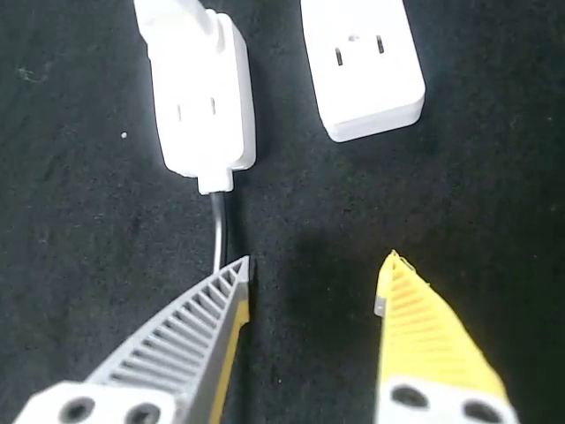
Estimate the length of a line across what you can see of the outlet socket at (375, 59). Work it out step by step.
Real span ~ 3.0 cm
Endpoints: (311, 73), (415, 52)
Span in pixels = sqrt((415 - 311)**2 + (73 - 52)**2) = 106 px
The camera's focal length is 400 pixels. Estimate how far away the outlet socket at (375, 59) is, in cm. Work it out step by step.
Distance = focal length * real span / span in pixels = 400 * 3.0 / 106 = 11.3 cm
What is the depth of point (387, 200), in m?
0.131
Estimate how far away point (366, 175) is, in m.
0.134
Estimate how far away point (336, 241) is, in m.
0.134
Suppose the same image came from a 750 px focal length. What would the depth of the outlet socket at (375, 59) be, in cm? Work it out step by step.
Distance = focal length * real span / span in pixels = 750 * 3.0 / 106 = 21.2 cm
